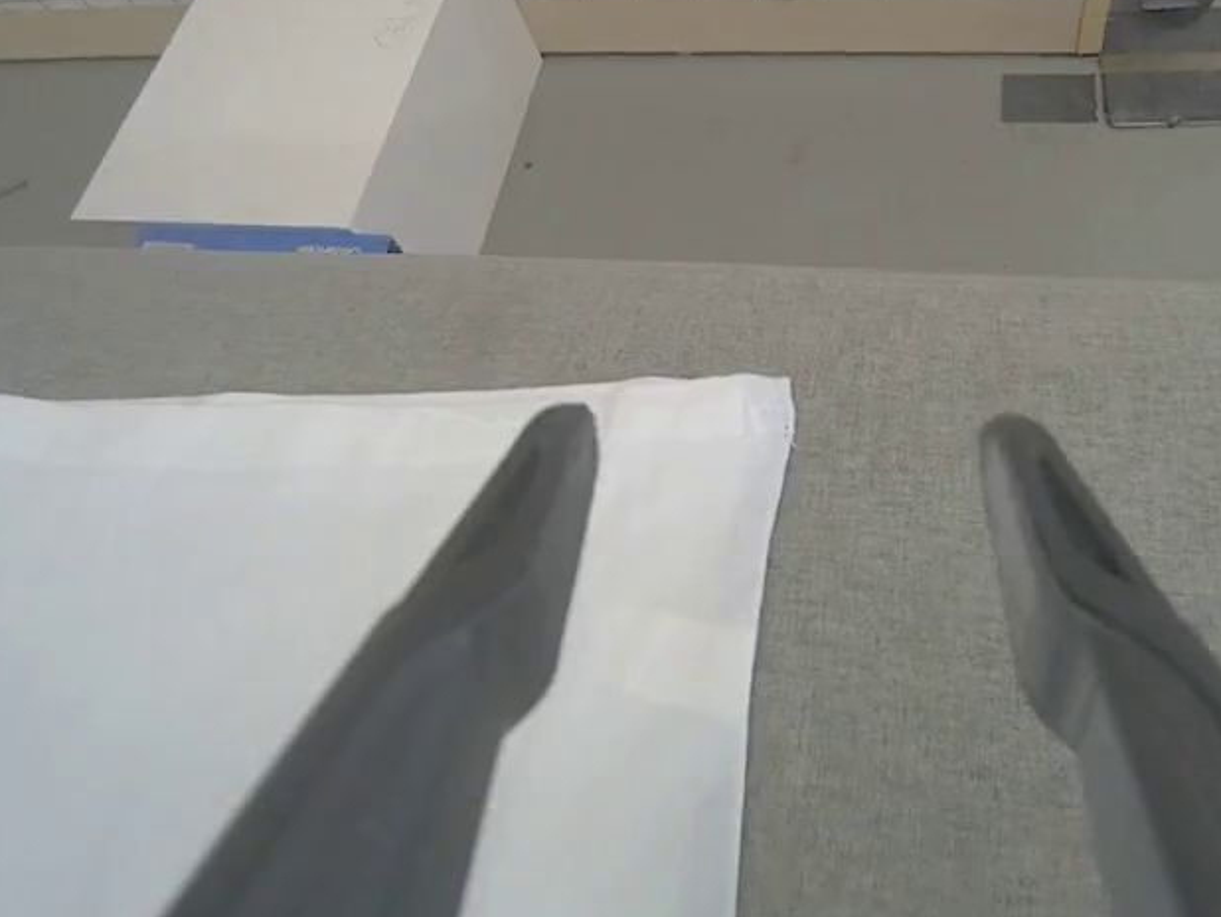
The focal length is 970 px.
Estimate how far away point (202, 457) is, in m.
0.275
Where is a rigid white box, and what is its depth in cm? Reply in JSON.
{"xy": [319, 115], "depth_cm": 65.3}
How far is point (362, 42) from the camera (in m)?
0.681
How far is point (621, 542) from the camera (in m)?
0.241
